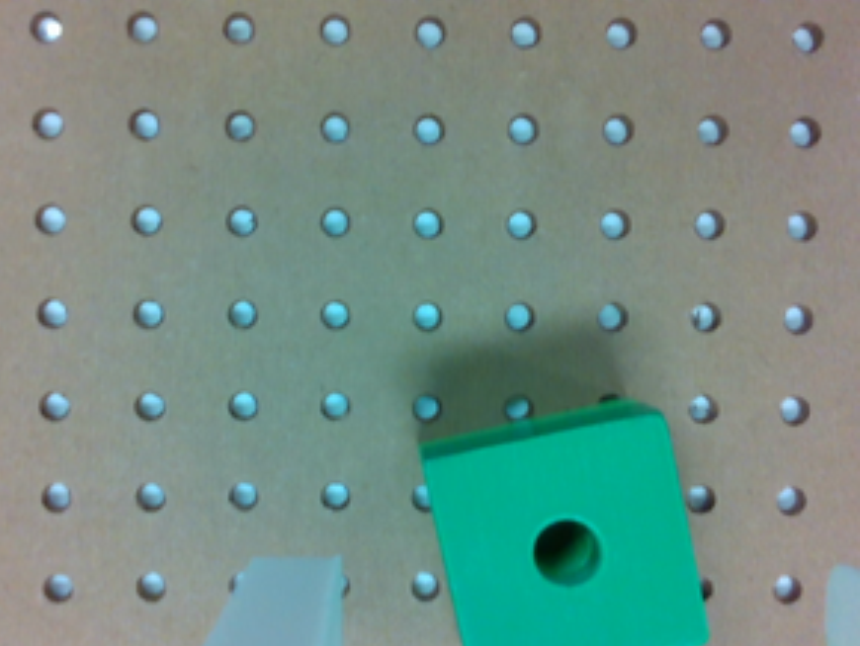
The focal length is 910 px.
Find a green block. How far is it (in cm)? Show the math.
Pixel: (561, 591)
Edges: (444, 568), (682, 518)
Span in the image = sqrt((682 - 444)**2 + (568 - 518)**2) = 243 px
Real span ~ 5.9 cm
Depth = focal length * real span / span in the image = 910 * 5.9 / 243 = 22.1 cm
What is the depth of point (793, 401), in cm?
25.5
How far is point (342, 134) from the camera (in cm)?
24.6
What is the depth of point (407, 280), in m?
0.247
